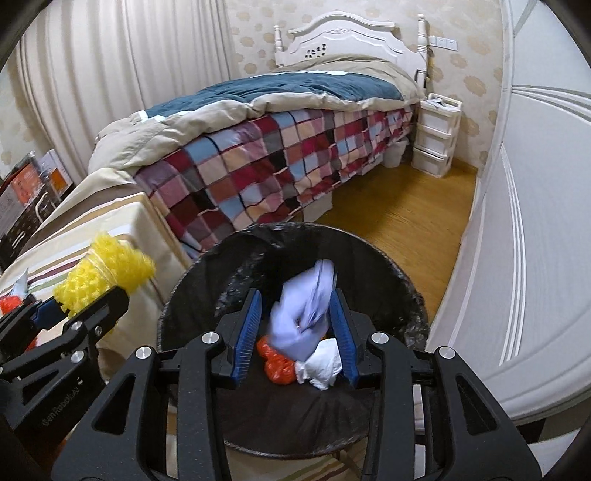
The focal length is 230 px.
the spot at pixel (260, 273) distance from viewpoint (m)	0.30
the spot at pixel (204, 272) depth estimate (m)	0.27
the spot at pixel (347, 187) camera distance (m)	1.34
